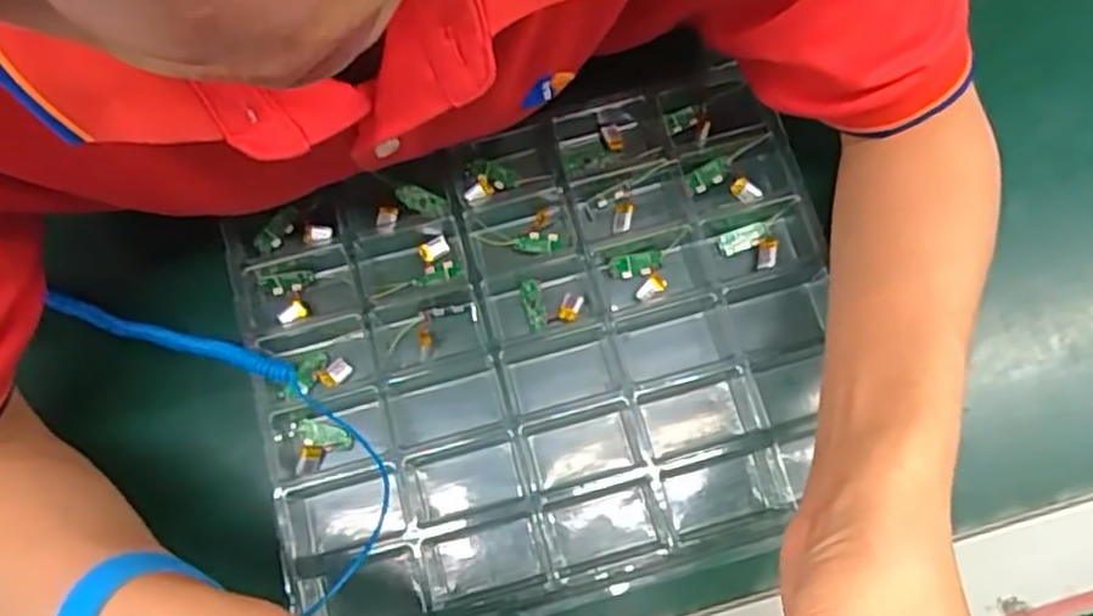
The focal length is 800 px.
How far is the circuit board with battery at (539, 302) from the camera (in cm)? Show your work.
Opposite edges: (519, 299), (586, 299)
Physical size ~ 3.4 cm
Size in the image = 586 - 519 = 67 px
Distance = focal length * physical size / size in the image = 800 * 3.4 / 67 = 40.6 cm
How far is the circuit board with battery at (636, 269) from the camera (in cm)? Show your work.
Opposite edges: (608, 271), (662, 261)
Physical size ~ 2.8 cm
Size in the image = sqrt((662 - 608)**2 + (271 - 261)**2) = 55 px
Distance = focal length * physical size / size in the image = 800 * 2.8 / 55 = 40.7 cm
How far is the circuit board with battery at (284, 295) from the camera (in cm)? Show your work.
Opposite edges: (259, 280), (315, 280)
Physical size ~ 3.0 cm
Size in the image = 315 - 259 = 56 px
Distance = focal length * physical size / size in the image = 800 * 3.0 / 56 = 42.9 cm
